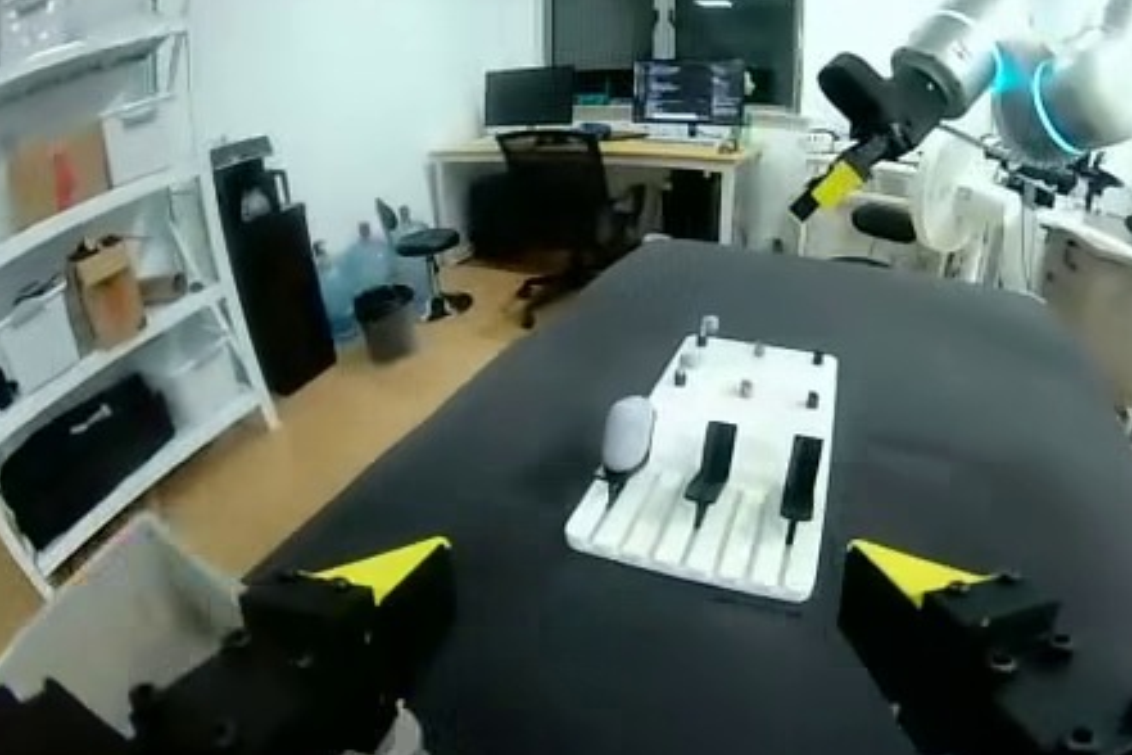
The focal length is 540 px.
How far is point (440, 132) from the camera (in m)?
2.70
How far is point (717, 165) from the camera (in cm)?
218.8
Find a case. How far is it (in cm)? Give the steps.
Position in the image: (622, 435)
Edges: (620, 476), (634, 395)
Span in the image = √((634 - 620)² + (476 - 395)²) = 82 px
True span ≈ 5.4 cm
Distance from the camera = focal length · true span / span in the image = 540 · 5.4 / 82 = 35.6 cm
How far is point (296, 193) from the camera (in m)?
1.95
